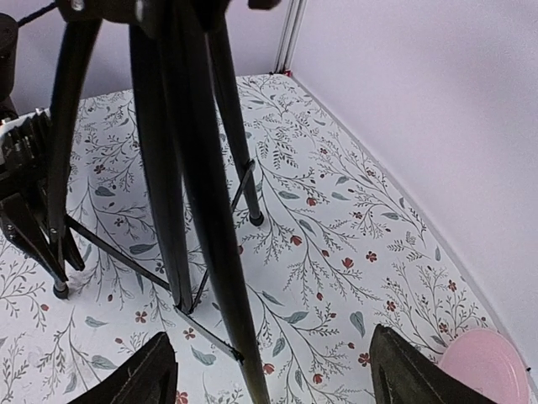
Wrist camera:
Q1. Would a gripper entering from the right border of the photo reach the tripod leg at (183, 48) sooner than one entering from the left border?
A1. No.

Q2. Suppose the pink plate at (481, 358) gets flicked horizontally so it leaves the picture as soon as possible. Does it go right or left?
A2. Right.

